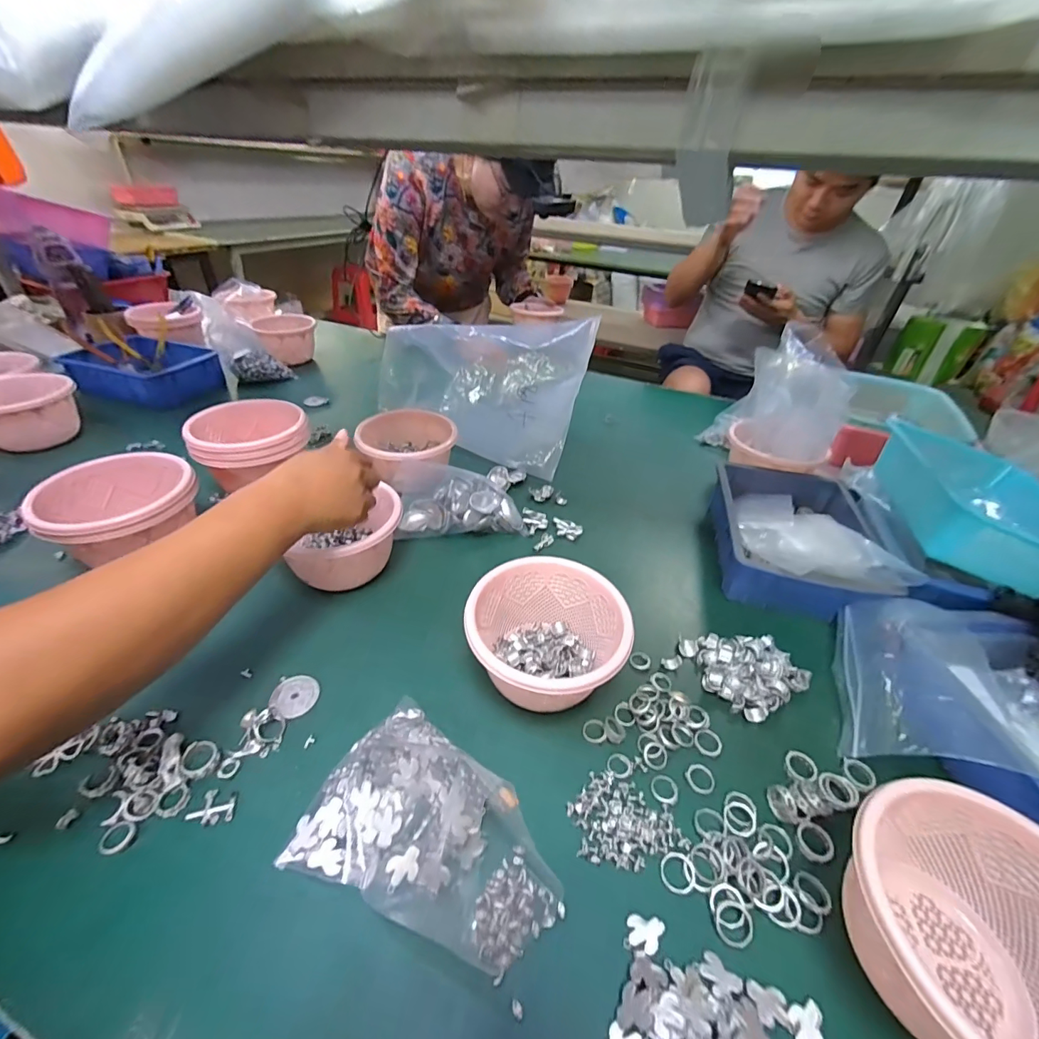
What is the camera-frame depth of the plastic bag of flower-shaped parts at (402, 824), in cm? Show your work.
Edge pixels: (330, 771), (560, 918)
True size across the view ≈ 20.0 cm
Size in the image = √((560 − 330)² + (918 − 771)²) = 273 px
Focal length ≈ 450 px
Depth = focal length × true size / size in the image = 450 × 20.0 / 273 = 33.0 cm
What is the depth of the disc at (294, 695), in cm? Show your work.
Edge pixels: (269, 698), (318, 698)
True size across the view ≈ 4.7 cm
Size in the image = 318 − 269 = 49 px
Depth = focal length × true size / size in the image = 450 × 4.7 / 49 = 43.2 cm
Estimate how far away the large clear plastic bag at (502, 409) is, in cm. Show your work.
Edge pixels: (377, 397), (577, 397)
True size across the view ≈ 36.7 cm
Size in the image = 577 − 377 = 200 px
Depth = focal length × true size / size in the image = 450 × 36.7 / 200 = 82.6 cm
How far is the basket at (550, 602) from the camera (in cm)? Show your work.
Edge pixels: (464, 634), (634, 634)
True size across the view ≈ 16.9 cm
Size in the image = 634 − 464 = 170 px
Depth = focal length × true size / size in the image = 450 × 16.9 / 170 = 44.7 cm
